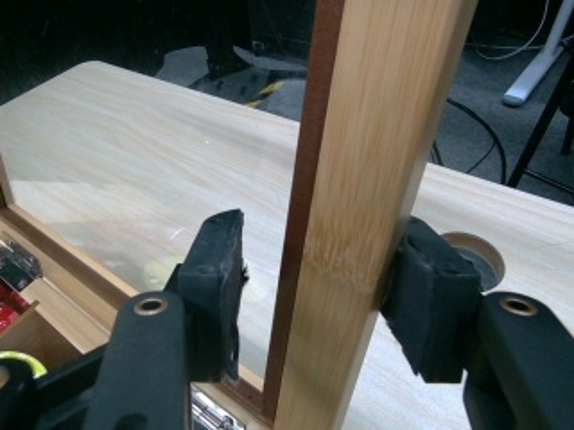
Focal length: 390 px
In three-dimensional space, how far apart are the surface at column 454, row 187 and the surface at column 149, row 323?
Just about 30.2cm.
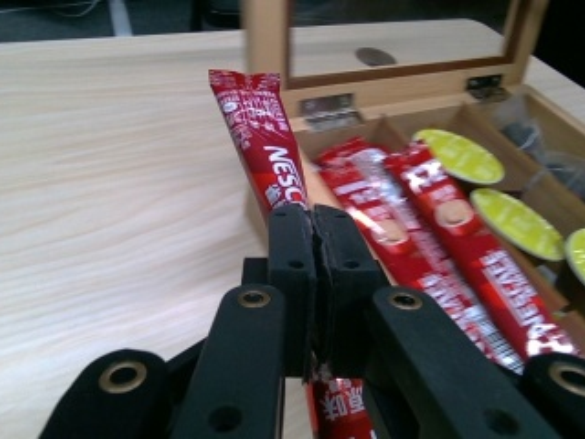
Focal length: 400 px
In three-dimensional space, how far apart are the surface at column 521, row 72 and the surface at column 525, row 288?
Just about 20.3cm.
